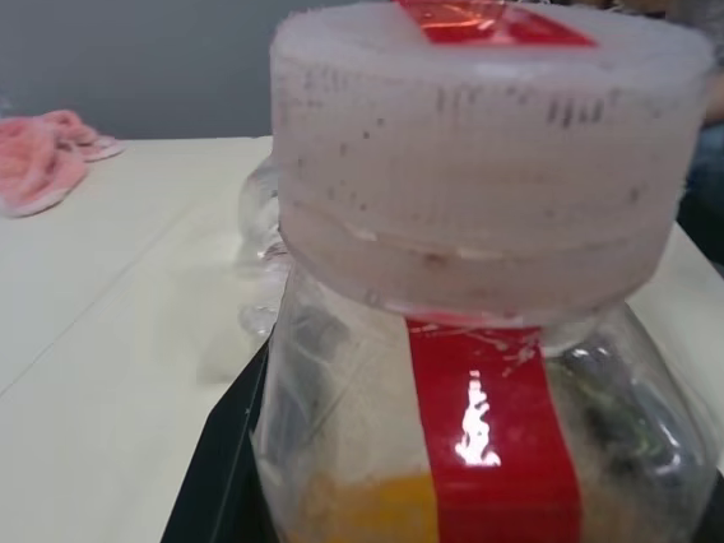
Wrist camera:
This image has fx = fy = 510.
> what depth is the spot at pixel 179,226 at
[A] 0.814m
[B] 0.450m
B
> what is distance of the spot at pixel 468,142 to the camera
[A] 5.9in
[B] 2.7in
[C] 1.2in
B
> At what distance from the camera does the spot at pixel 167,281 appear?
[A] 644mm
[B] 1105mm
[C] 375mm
C
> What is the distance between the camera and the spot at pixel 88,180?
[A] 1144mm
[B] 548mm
B
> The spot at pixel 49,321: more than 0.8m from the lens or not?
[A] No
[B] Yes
A
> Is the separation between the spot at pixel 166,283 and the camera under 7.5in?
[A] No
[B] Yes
A
